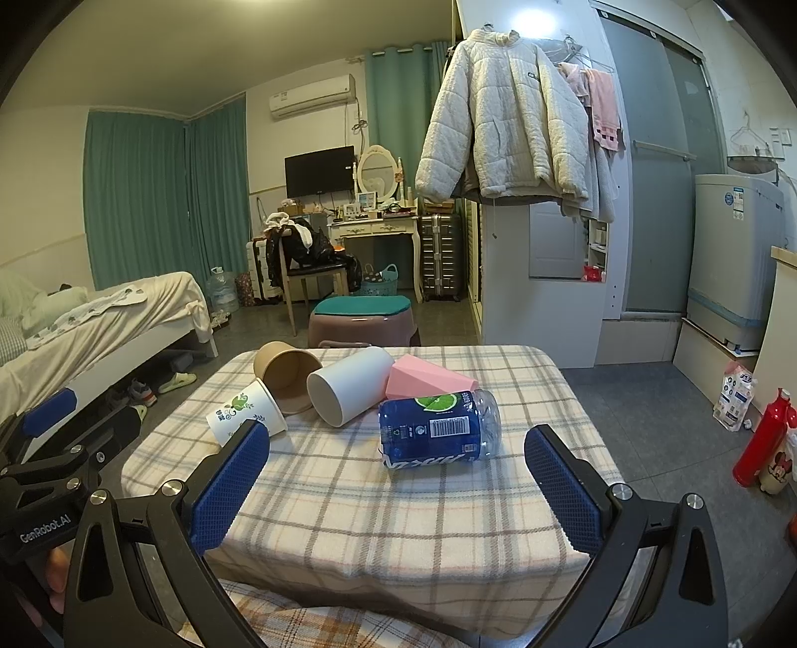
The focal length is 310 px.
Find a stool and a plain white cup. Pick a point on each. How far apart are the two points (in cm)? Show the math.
Stool: pixel (374, 320), depth ≈ 86.0 cm
Plain white cup: pixel (341, 390), depth ≈ 32.8 cm
Gap in the image plane ≈ 10.0 cm
Depth gap = 86.0 - 32.8 = 53.2 cm
Distance = sqrt(gap in the image plane^2 + depth gap^2) = sqrt(10.0^2 + 53.2^2) = 54.1 cm
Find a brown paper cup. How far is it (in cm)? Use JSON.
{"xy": [283, 368], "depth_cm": 40.9}
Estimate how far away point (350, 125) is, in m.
2.402
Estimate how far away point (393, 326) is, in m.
0.878
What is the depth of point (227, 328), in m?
2.287
